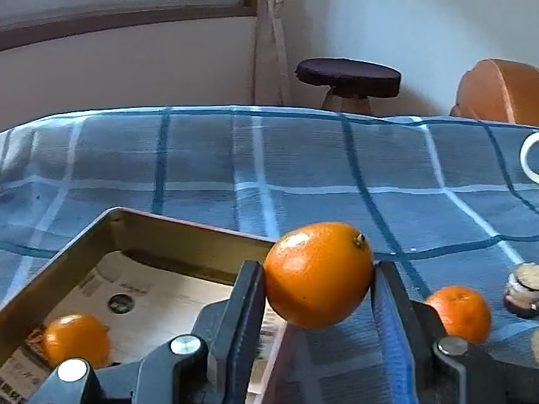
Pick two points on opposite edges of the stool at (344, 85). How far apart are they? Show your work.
True size ≈ 58.5 cm
Edges: (297, 78), (398, 94)
Apparent size = √((398 - 297)² + (94 - 78)²) = 102 px
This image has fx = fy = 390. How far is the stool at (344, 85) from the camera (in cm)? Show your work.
Distance from the camera = focal length · true size / apparent size = 390 · 58.5 / 102 = 223.7 cm
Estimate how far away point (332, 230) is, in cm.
11.9
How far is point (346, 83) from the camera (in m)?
2.11
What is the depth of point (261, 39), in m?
2.42
